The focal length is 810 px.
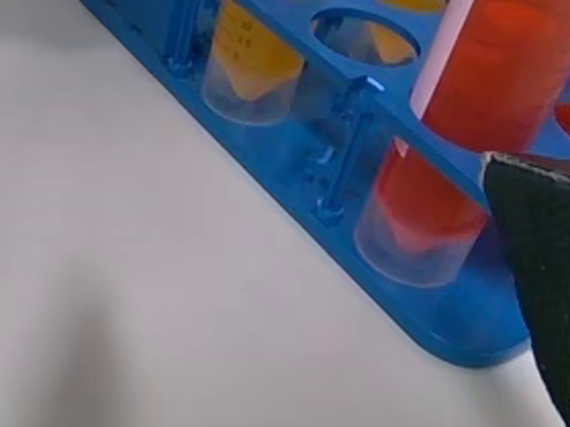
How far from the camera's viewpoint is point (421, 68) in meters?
0.20

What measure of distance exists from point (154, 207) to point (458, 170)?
0.256 feet

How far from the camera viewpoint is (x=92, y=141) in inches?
8.63

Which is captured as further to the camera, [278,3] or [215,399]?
[278,3]

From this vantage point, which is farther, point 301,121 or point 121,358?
point 301,121

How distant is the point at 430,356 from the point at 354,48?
0.08 metres

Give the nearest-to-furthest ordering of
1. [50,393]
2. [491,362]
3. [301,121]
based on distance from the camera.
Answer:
1. [50,393]
2. [491,362]
3. [301,121]

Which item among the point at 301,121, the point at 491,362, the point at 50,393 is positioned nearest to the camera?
the point at 50,393

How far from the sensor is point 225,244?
20.3 cm

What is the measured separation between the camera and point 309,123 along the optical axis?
0.24m

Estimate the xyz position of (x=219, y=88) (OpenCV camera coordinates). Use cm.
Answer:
(-1.9, -3.6, 23.3)

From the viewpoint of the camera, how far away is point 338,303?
0.20 m

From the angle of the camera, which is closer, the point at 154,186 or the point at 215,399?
the point at 215,399

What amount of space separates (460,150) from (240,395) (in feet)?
0.22

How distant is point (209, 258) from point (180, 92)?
6.6 cm

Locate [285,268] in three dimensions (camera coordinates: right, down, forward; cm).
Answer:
(-0.1, 1.3, 20.2)

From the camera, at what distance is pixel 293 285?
0.20 metres

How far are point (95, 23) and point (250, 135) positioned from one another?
0.249 feet

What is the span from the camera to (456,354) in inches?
7.50

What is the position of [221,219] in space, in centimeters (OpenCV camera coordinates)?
(-1.7, 0.1, 21.0)

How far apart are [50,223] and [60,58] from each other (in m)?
0.08

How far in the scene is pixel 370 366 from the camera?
18.5 cm

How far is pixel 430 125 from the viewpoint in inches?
6.90
